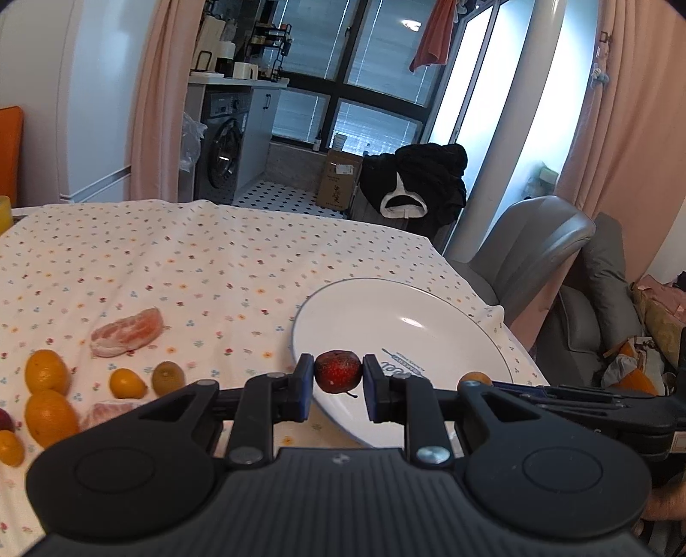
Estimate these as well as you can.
the brownish-green fruit seen at (168, 377) z-depth - 0.194 m
lens-to-white plate seen at (429, 316) distance - 0.334 m
closer to camera (the kumquat seen at (127, 383) vs the flowered cloth seen at (179, 261)) - The kumquat
the small red fruit seen at (338, 370) distance to camera - 0.134 m
pixel (387, 113) depth from viewpoint - 2.414 m
closest to lens, pixel (215, 132) or pixel (185, 85) - Pixel (185, 85)
pixel (289, 301) depth - 0.329 m
further back: pixel (165, 345) or pixel (541, 184) - Pixel (541, 184)
